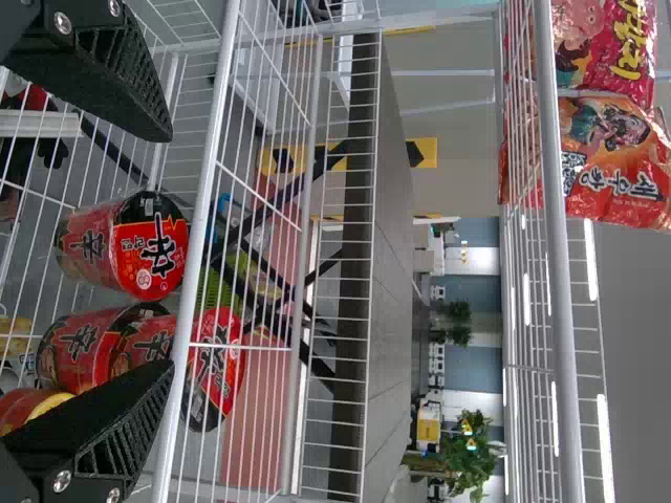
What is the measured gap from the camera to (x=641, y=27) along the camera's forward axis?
1.805 ft
